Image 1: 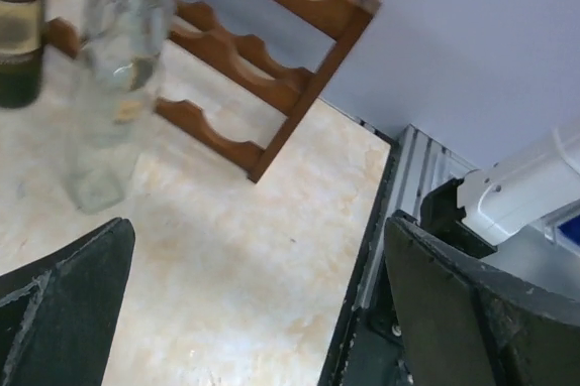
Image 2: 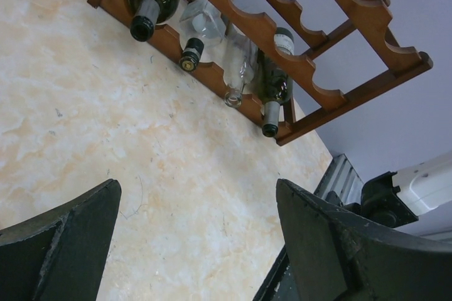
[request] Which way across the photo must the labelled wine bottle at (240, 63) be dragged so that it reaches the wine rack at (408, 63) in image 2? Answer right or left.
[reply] Right
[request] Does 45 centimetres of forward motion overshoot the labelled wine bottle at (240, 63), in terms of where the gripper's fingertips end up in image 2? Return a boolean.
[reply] True
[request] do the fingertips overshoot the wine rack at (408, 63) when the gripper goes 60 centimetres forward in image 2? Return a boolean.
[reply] True
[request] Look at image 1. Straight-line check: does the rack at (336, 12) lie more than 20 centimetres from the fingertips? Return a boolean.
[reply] True
